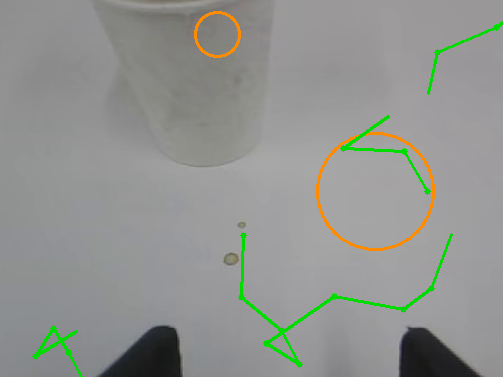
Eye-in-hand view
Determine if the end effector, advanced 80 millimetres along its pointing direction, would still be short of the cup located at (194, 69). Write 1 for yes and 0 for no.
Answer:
1
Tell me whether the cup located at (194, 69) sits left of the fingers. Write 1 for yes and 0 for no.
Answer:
1
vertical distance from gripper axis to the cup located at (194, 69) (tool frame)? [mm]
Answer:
up 55 millimetres
